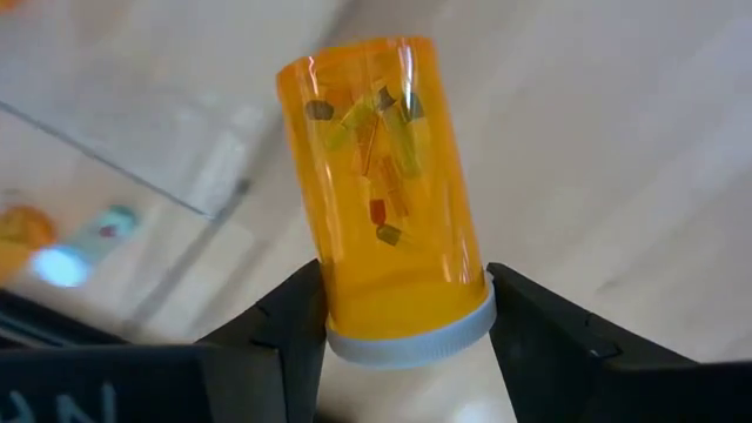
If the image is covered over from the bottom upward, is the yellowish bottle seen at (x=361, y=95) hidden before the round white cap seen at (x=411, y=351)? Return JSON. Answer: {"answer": "no"}
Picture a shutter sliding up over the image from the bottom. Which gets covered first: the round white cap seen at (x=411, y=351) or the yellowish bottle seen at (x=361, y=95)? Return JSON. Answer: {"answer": "the round white cap"}
